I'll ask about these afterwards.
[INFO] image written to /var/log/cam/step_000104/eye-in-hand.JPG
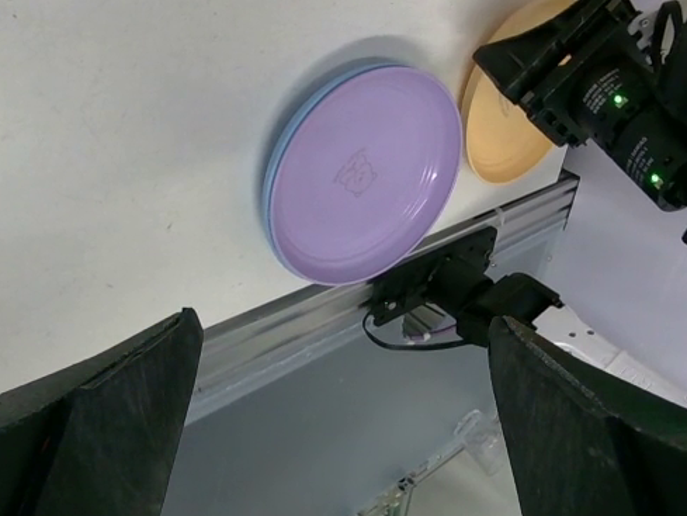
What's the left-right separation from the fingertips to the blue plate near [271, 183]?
left by 6.6cm
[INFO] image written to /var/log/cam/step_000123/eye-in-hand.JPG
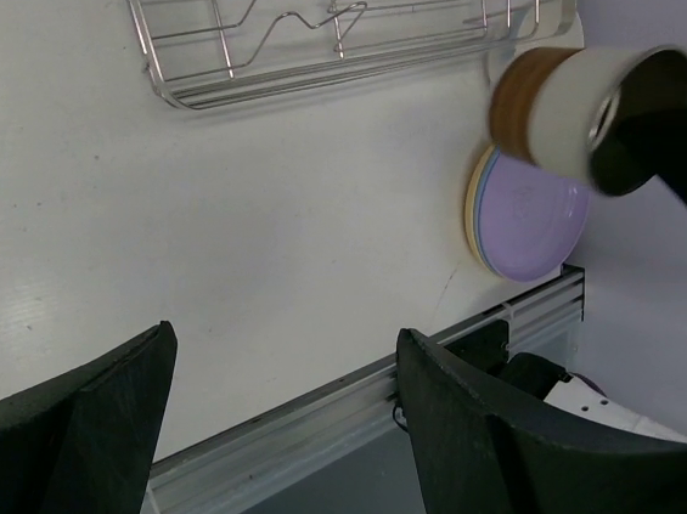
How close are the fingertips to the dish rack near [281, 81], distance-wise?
34.0cm
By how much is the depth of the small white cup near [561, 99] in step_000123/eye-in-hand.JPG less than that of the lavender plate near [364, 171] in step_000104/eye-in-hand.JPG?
23.9cm
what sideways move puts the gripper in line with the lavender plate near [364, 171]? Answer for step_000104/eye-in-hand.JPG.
right by 0.2cm
